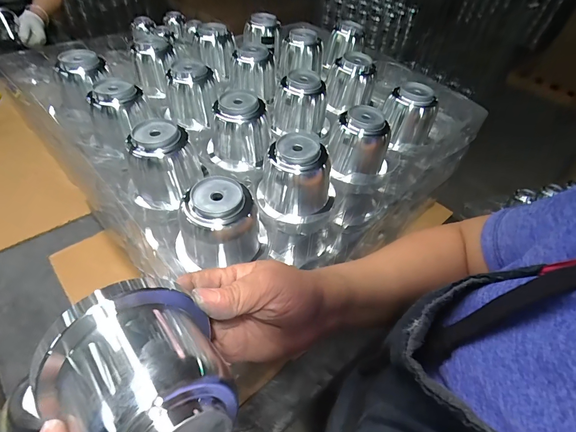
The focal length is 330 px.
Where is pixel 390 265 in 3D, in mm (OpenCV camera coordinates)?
(92, 45, 296)

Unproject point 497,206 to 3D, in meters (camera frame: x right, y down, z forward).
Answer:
(0.695, -0.032, 1.097)

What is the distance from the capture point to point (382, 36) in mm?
2495

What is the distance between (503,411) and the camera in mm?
169

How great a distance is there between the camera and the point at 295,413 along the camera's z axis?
0.45 m

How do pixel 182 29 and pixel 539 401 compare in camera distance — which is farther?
pixel 182 29

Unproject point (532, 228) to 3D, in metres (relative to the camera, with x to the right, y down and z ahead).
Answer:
(0.184, 0.010, 0.248)

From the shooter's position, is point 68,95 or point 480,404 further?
point 68,95

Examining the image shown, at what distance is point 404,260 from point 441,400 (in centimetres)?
14.5

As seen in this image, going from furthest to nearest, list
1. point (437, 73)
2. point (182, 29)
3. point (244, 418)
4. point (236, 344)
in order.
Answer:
point (437, 73)
point (182, 29)
point (244, 418)
point (236, 344)

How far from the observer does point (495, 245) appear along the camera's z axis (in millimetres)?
282

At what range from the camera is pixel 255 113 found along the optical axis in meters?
0.39

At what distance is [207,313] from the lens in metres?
0.20

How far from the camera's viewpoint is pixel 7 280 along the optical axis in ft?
1.78

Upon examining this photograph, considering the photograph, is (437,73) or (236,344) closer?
(236,344)

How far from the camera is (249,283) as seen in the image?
0.22 m

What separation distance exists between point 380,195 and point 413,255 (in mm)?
240

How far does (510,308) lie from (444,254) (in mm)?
132

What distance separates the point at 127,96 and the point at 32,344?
1.263ft

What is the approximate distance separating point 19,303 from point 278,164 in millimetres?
493

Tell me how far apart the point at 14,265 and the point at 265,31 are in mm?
609

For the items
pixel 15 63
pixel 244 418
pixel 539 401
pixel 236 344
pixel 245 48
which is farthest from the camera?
pixel 15 63

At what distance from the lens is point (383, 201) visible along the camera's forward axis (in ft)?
1.80
